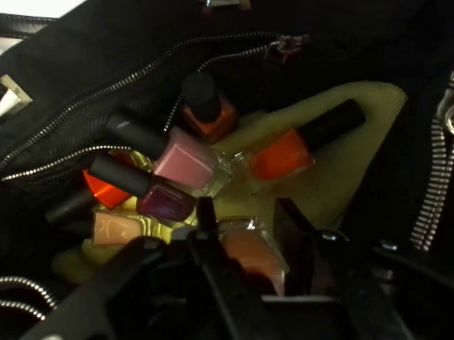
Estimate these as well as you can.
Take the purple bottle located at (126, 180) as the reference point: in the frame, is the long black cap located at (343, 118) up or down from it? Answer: Up.
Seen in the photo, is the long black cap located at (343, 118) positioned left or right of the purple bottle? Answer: Right.
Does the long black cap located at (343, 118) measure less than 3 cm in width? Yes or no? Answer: Yes.
